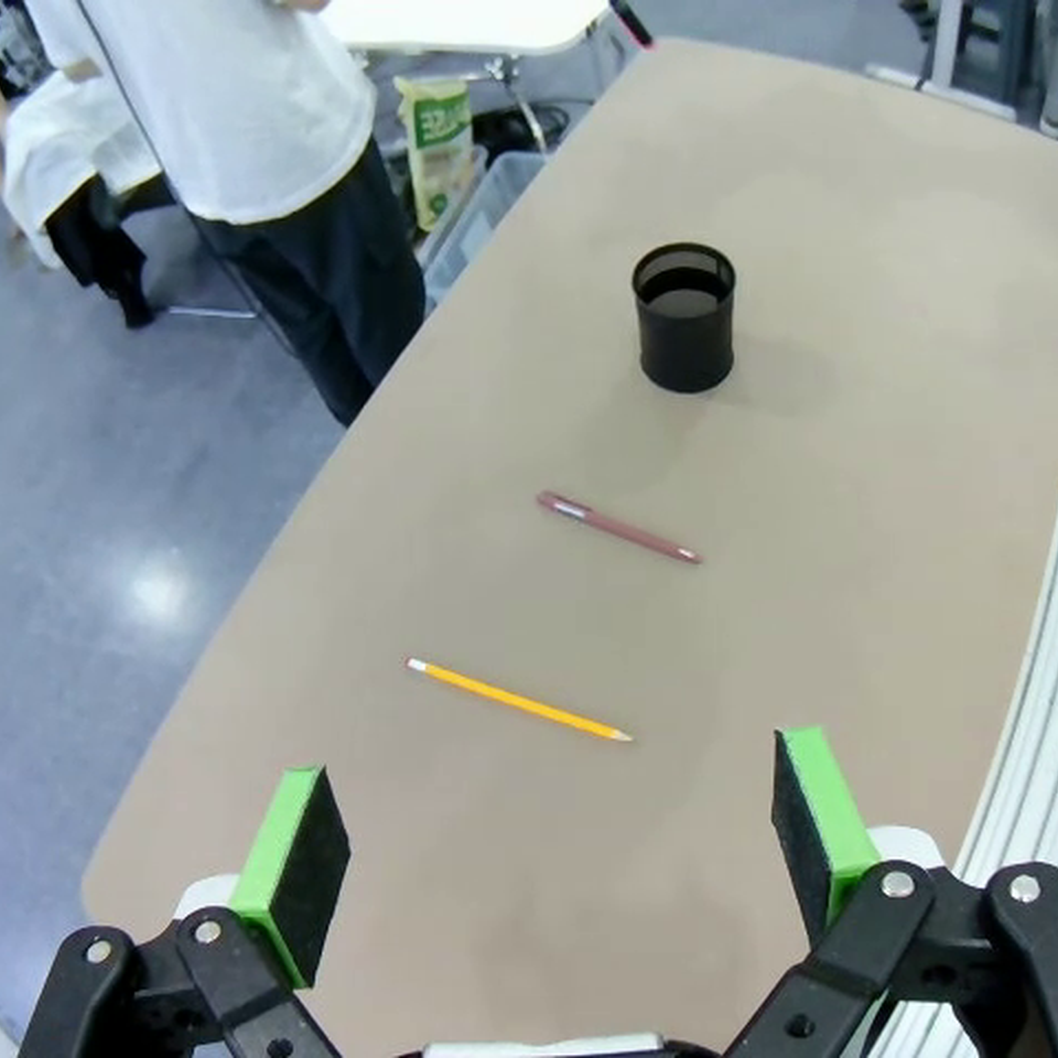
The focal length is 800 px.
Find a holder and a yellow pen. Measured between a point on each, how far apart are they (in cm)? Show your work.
Holder: pixel (688, 318), depth ≈ 58.5 cm
Yellow pen: pixel (516, 699), depth ≈ 58.1 cm
Gap in the image plane ≈ 31.4 cm
Depth gap = 58.5 − 58.1 = 0.4 cm
Total distance = √(gap in the image plane² + depth gap²) = √(31.4² + 0.4²) = 31.4 cm
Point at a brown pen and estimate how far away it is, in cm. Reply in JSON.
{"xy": [616, 530], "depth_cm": 62.8}
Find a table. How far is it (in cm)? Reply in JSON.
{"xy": [873, 552], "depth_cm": 58.4}
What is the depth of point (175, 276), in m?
2.36
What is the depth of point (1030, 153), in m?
0.74
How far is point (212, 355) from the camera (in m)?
2.16
